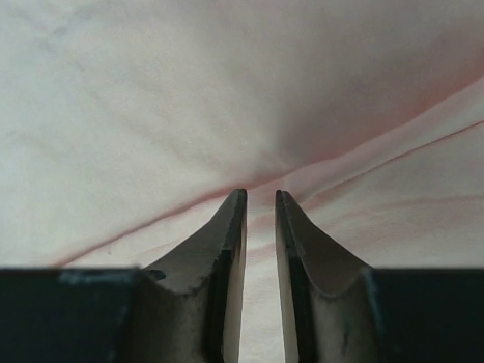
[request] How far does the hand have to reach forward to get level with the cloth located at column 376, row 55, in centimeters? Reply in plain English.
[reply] Moving straight along its axis, the tool tip reaches the level of the cloth located at column 376, row 55 after 3 centimeters.
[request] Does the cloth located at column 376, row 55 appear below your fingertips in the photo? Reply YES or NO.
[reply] NO.
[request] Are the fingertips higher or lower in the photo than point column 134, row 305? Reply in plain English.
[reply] The fingertips are higher in the photo.
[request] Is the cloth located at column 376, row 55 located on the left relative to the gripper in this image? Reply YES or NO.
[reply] NO.
